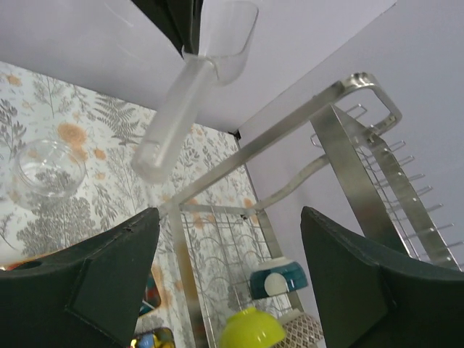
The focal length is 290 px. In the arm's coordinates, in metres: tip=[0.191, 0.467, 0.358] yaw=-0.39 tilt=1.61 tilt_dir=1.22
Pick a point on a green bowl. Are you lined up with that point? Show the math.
Green bowl: at (251, 328)
Spot straight below the gripper: (33, 337)
Offset right in the picture ≈ 0.249 m
Offset up in the picture ≈ 0.036 m
Picture right, in the arm's axes = (cos(yaw), sin(yaw)) = (cos(-0.39), sin(-0.39)) = (0.925, -0.380)
Picture up, in the arm's axes = (-sin(yaw), cos(yaw)) = (0.380, 0.925)
Move = offset right × picture right + offset up × picture up = 0.249 × (0.925, -0.380) + 0.036 × (0.380, 0.925) = (0.244, -0.061) m
New position = tip + move = (0.191, 0.467) + (0.244, -0.061) = (0.435, 0.406) m
Distance to move = √(0.244² + (-0.061)²) = 0.252 m
Lined up (within 0.02 m)? 0.252 ≥ 0.02, so no
